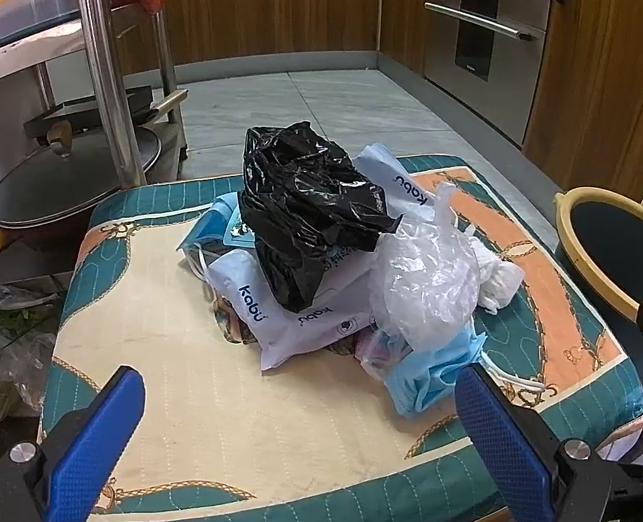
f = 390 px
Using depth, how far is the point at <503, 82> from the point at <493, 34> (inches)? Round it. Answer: 6 in
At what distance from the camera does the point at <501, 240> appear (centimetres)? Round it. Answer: 40 cm
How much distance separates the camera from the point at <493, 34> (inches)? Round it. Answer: 33 in
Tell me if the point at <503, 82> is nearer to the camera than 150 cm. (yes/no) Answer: yes
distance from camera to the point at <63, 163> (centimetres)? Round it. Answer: 54 cm
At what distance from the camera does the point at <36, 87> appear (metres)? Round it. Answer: 0.72 m
